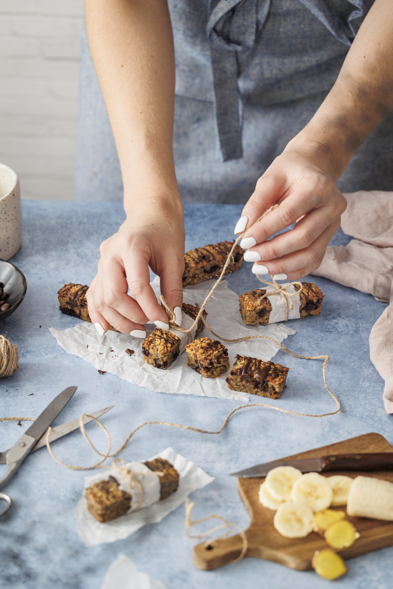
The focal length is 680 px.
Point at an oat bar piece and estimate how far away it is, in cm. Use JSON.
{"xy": [265, 304], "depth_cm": 72.9}
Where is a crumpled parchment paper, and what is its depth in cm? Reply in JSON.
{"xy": [180, 370], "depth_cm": 68.8}
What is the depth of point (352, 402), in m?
0.656
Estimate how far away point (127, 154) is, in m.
0.765
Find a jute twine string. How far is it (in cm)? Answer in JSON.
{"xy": [219, 278], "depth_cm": 65.8}
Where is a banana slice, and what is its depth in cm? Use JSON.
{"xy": [312, 491], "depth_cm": 55.5}
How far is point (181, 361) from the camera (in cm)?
70.2
